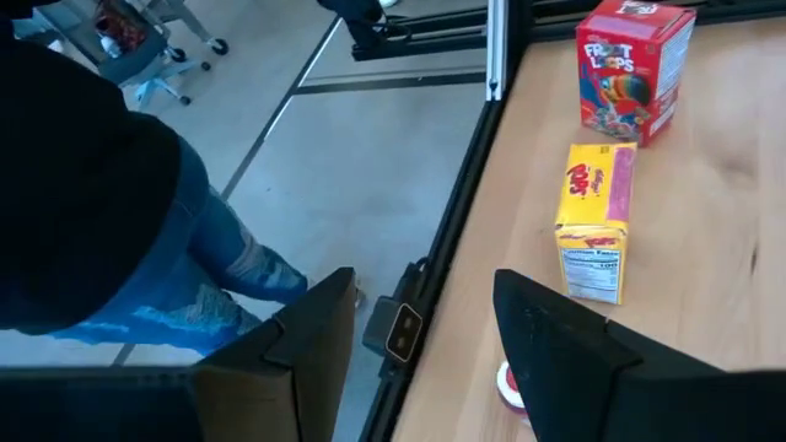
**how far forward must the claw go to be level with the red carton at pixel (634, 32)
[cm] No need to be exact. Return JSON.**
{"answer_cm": 25}

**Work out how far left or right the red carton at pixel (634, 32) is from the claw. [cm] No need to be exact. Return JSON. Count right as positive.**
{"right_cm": 18}

